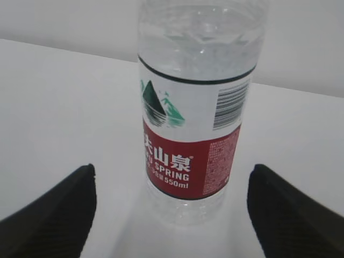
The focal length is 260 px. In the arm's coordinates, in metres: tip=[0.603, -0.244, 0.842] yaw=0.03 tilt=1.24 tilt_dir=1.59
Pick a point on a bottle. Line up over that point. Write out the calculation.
Bottle: at (193, 107)
Where the gripper would land: (164, 251)
Gap right in the picture ≈ 0.011 m
Gap up in the picture ≈ 0.028 m
Picture right, in the arm's axes = (cos(yaw), sin(yaw)) = (cos(0.03), sin(0.03)) = (1.000, 0.030)
Picture up, in the arm's axes = (-sin(yaw), cos(yaw)) = (-0.030, 1.000)
Move = gap right · picture right + gap up · picture up = 0.011 · (1.000, 0.030) + 0.028 · (-0.030, 1.000) = (0.010, 0.028) m
Goal = tip + move = (0.603, -0.244) + (0.010, 0.028) = (0.613, -0.216) m
Distance to move = √(0.010² + 0.028²) = 0.030 m
Lined up before moving (within 0.02 m)? 0.030 ≥ 0.02, so no
